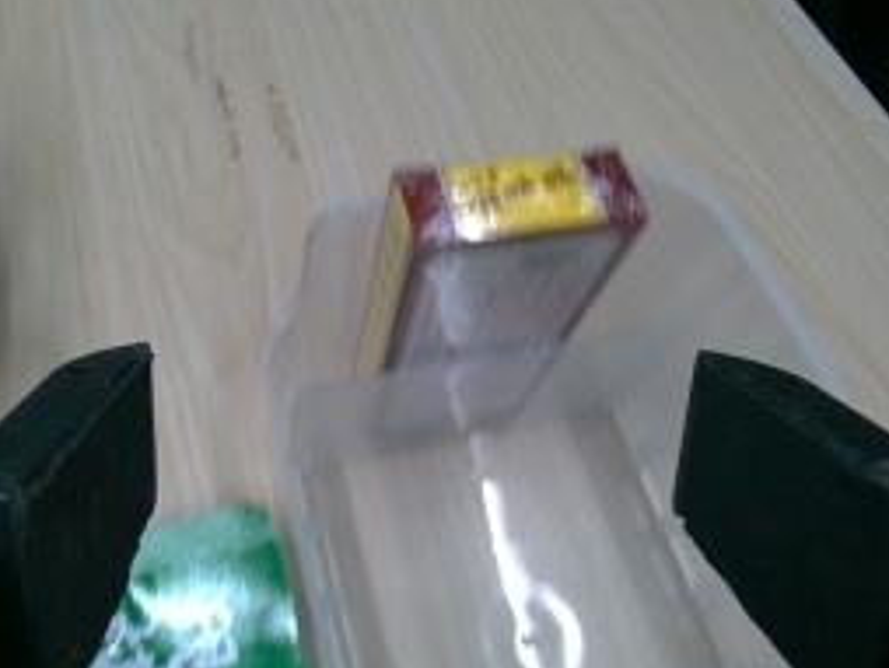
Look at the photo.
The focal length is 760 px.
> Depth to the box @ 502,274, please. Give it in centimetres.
Around 19.0 cm.
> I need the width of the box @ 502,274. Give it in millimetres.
Looks like 64 mm.
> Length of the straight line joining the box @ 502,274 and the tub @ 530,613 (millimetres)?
The distance is about 129 mm.
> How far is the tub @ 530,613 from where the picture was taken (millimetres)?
The tub @ 530,613 sits about 255 mm away.
